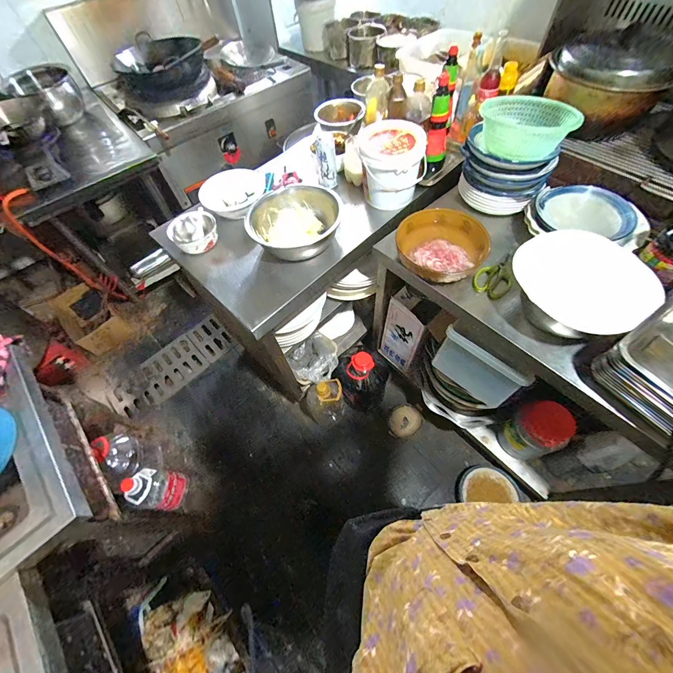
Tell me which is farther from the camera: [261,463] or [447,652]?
[261,463]

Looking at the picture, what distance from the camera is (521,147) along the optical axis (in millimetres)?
851

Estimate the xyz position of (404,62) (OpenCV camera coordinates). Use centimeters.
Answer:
(30.8, -124.6, 137.8)

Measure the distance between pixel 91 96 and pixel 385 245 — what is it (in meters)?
1.879

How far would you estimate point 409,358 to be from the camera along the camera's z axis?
1.305m

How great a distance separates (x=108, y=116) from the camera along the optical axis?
1639 millimetres

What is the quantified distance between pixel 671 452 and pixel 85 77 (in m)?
2.927

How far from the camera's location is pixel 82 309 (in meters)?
1.883

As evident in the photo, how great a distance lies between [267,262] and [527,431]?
1.051 meters

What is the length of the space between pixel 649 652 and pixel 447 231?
3.002ft

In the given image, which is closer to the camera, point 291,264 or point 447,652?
point 447,652

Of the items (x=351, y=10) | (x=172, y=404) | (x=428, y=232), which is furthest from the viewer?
(x=351, y=10)

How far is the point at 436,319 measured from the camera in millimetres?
1061

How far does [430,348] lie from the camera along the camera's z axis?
1151 mm

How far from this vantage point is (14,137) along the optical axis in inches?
44.62

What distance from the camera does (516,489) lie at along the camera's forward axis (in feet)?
4.059

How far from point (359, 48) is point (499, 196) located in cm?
130.3

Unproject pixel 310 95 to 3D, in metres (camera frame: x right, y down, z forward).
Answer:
(-0.155, -1.417, 1.782)

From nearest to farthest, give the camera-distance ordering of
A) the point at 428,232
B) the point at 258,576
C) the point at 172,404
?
1. the point at 428,232
2. the point at 258,576
3. the point at 172,404

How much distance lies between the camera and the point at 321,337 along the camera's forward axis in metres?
1.350

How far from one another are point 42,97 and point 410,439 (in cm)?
233.3

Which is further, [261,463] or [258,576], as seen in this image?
[261,463]

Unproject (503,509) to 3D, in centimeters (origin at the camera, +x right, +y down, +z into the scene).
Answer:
(20.9, 21.6, 37.8)
